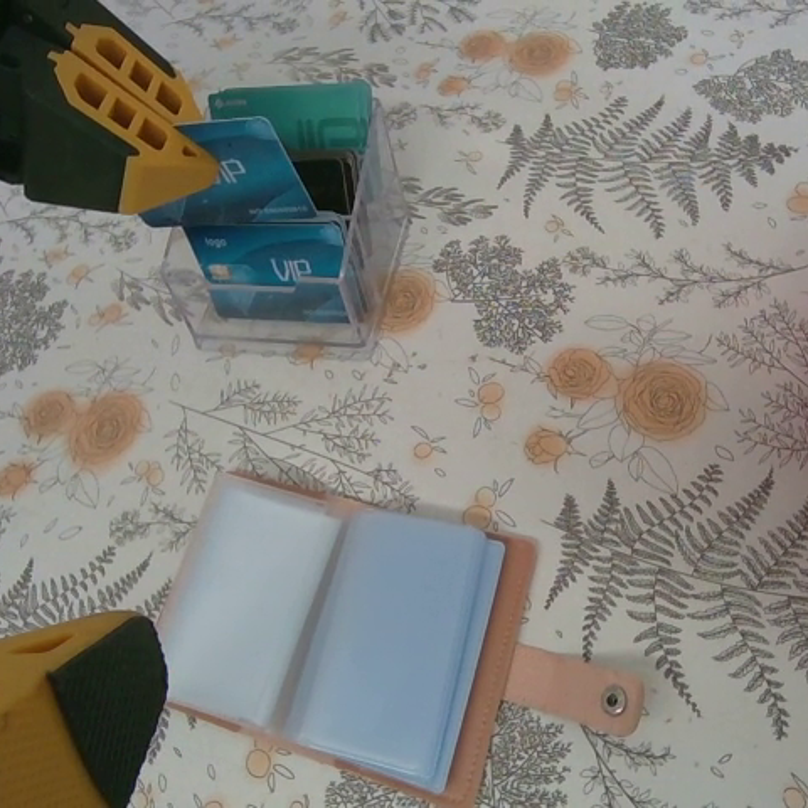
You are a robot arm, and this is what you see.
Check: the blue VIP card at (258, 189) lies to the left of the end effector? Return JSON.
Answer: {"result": true}
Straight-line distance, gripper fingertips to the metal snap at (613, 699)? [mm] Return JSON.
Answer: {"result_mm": 171}
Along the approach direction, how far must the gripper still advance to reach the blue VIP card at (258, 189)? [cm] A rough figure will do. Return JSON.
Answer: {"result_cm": 23}
